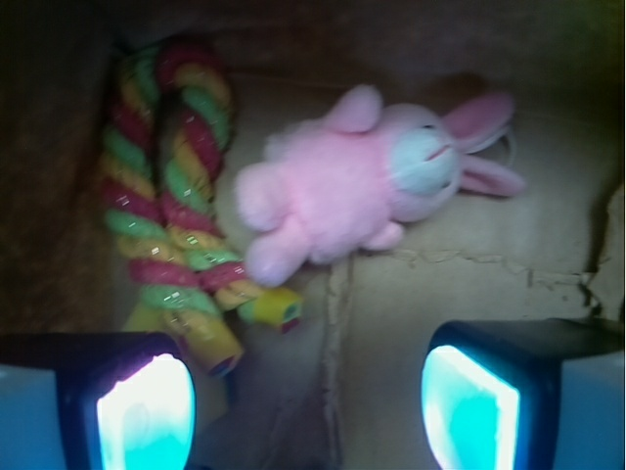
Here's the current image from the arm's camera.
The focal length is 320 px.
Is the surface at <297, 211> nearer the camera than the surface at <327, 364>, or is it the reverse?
The surface at <297, 211>
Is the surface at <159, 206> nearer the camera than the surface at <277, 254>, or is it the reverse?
The surface at <277, 254>
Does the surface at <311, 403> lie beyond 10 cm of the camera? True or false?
True
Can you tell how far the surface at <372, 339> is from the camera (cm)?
12.6 cm
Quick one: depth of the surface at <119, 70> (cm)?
11.4 cm
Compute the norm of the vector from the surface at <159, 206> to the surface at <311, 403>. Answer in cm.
9.6 cm
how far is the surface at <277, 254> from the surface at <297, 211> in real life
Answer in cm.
1.5 cm
